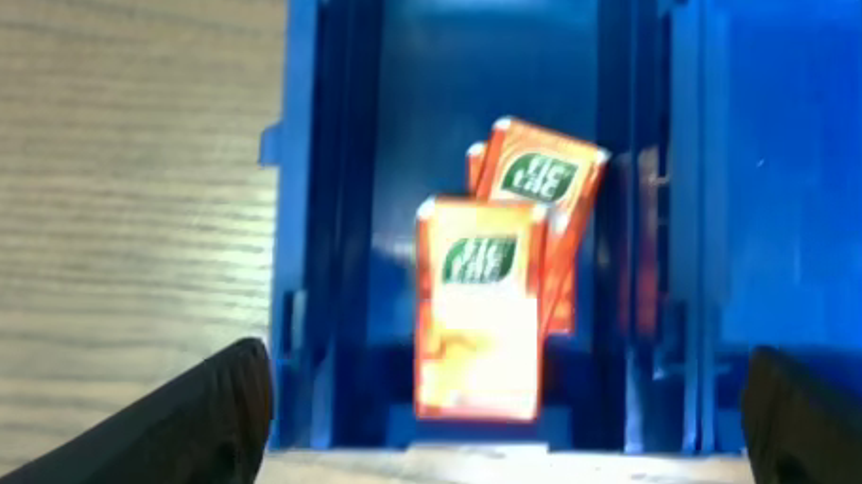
Query: Judging by the image, how wide do you think the orange box located at column 479, row 248 is?
Result: roughly 3.4 centimetres
Query: What is the longest dimension of the orange box located at column 479, row 248?
Result: roughly 6.3 centimetres
Query: Depth of the orange box located at column 479, row 248 from the viewer?
Result: roughly 17.6 centimetres
